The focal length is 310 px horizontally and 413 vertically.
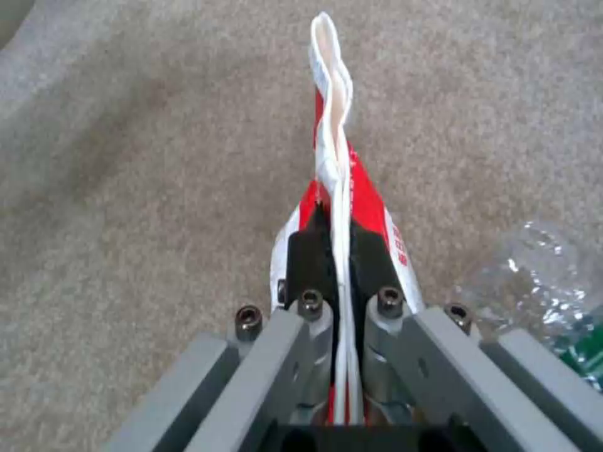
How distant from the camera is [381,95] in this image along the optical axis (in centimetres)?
25.1

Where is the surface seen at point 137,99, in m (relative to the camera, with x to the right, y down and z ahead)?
(-0.157, -0.092, 0.291)

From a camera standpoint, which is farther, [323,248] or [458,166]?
[458,166]

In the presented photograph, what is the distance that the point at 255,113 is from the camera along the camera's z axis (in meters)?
0.260

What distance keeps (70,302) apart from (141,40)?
243mm

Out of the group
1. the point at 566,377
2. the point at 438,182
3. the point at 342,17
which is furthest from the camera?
the point at 342,17

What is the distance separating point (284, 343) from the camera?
74 millimetres

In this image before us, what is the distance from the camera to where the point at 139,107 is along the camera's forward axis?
0.285 m

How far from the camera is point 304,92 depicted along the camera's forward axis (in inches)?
10.43

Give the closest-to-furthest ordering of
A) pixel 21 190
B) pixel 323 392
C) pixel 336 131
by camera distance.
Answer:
pixel 323 392 → pixel 336 131 → pixel 21 190

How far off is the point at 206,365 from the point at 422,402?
5.4 centimetres

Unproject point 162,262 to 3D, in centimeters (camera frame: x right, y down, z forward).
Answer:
(-9.2, 1.7, 20.3)

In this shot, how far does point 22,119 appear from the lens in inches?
11.84

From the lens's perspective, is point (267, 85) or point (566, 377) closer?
point (566, 377)

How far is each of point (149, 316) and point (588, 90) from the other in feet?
1.072

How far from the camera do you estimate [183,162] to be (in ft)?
0.801

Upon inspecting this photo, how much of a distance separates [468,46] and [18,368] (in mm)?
373

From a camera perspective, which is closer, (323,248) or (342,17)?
(323,248)

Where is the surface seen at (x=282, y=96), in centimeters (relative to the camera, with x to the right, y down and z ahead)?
(-1.6, -8.6, 26.6)

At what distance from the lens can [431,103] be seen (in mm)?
239

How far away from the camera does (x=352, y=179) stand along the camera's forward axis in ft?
0.459

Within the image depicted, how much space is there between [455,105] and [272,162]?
0.144m

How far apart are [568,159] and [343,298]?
0.193m
